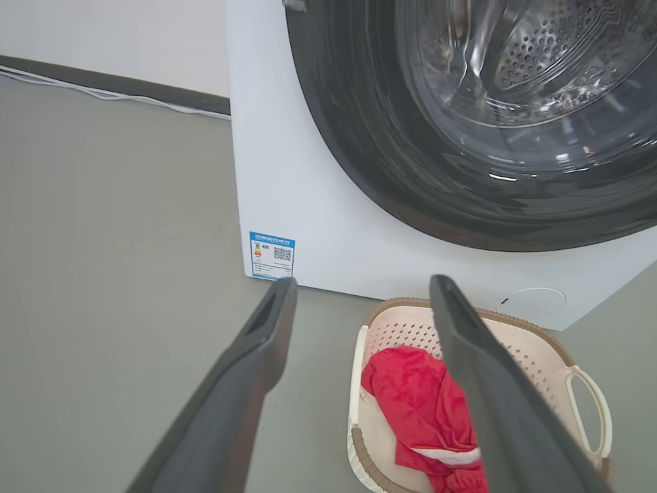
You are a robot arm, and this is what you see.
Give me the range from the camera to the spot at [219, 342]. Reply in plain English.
Along the camera's viewing axis, the spot at [219, 342] is 56.8 cm out.
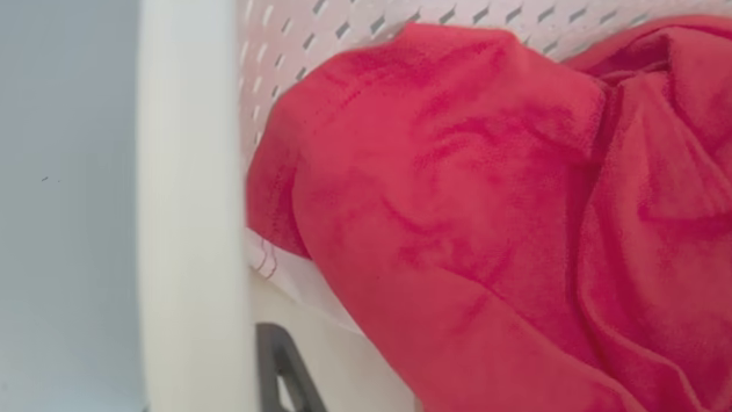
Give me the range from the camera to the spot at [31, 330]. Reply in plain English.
Along the camera's viewing axis, the spot at [31, 330] is 30.5 cm out.
